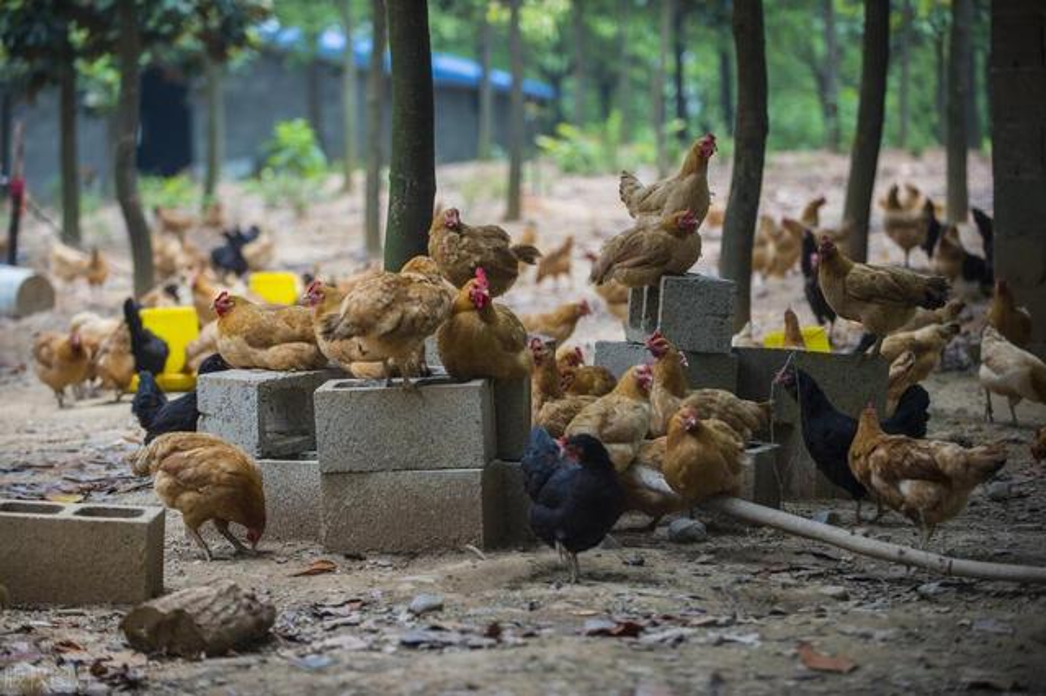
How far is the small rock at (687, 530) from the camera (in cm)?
850.0
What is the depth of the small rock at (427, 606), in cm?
690.6
